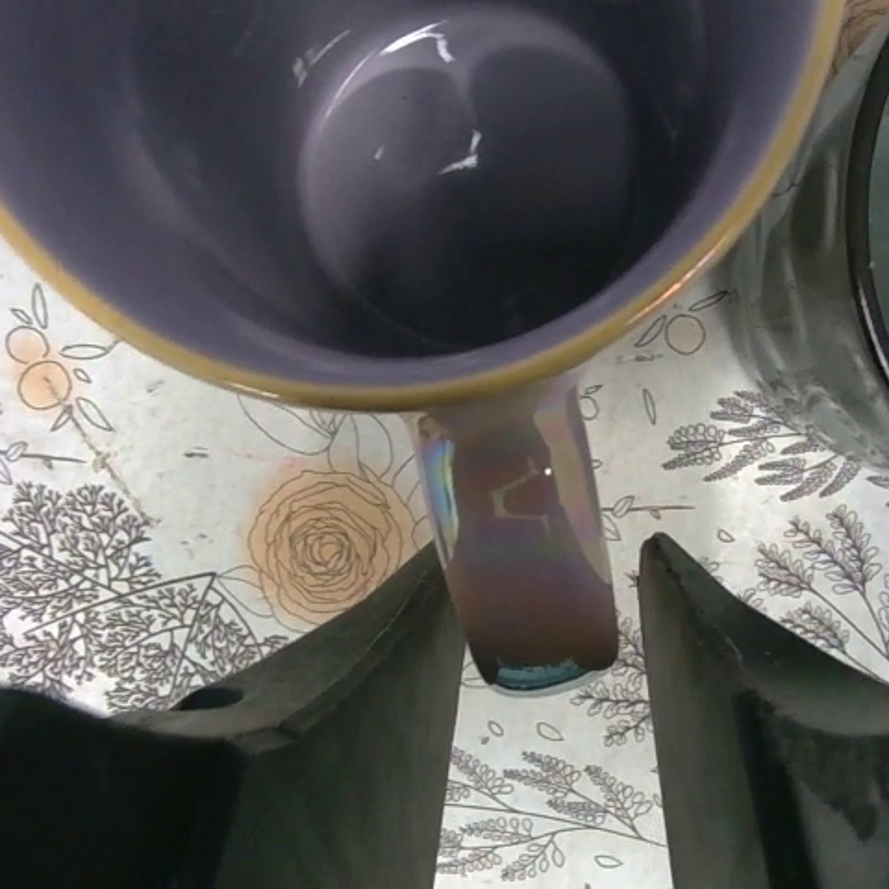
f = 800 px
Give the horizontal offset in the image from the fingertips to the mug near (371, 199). 3.9 cm to the left
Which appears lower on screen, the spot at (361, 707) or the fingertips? the spot at (361, 707)
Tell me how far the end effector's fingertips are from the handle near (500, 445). 6.5 cm
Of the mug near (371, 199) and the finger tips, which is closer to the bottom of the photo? the finger tips
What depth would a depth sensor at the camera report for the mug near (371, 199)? 17.3 cm
